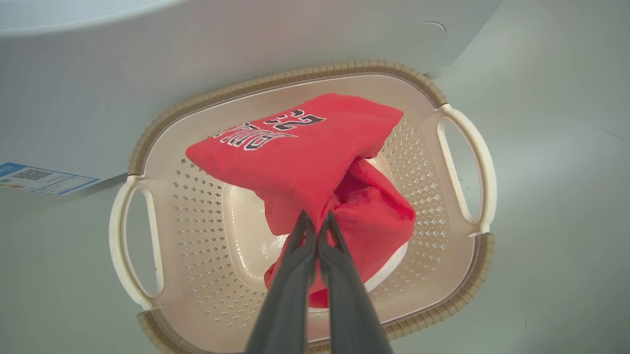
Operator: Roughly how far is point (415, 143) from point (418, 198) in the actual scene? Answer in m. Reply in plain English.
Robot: Somewhere around 0.05 m.
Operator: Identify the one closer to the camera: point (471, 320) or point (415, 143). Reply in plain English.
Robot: point (415, 143)
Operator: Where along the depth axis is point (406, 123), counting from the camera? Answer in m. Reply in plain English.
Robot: 0.22 m from the camera.
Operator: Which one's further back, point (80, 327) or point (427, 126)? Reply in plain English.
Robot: point (80, 327)
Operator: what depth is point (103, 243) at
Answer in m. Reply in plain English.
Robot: 0.30 m or so.
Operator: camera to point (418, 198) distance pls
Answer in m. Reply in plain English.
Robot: Estimated at 0.22 m.
